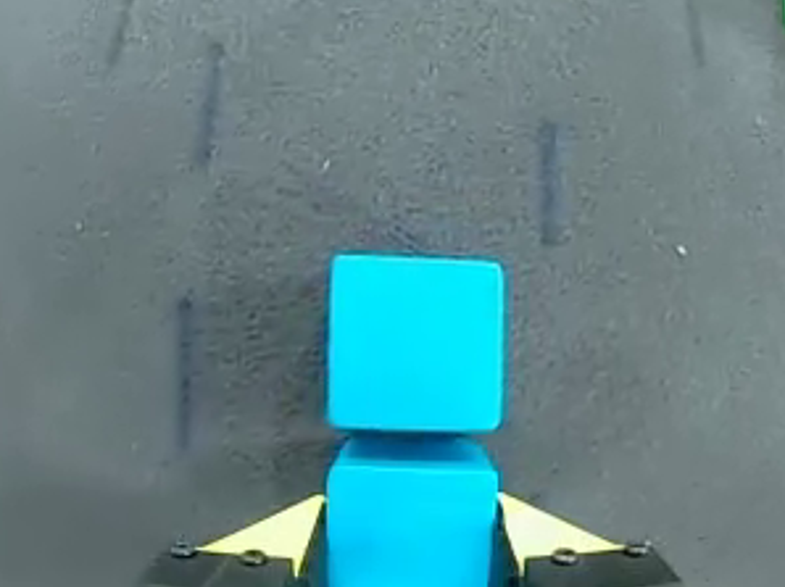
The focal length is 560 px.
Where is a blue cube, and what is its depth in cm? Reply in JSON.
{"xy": [414, 322], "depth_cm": 9.4}
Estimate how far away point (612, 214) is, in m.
0.127
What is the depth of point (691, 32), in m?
0.131
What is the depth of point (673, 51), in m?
0.131
